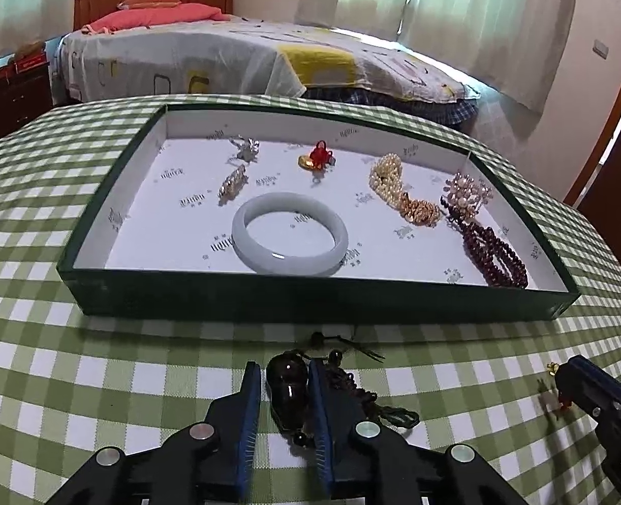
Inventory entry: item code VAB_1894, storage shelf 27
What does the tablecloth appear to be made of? Woven fabric
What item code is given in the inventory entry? VAB_1894
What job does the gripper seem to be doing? Picking up jewellery, perhaps to sort it
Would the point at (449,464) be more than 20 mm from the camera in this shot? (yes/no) Yes.
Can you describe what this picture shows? A gripper is around a dark, shiny ornament on a checked tablecloth, in front of a shallow box holding a bangle and other jewellery, with a bed in the background.
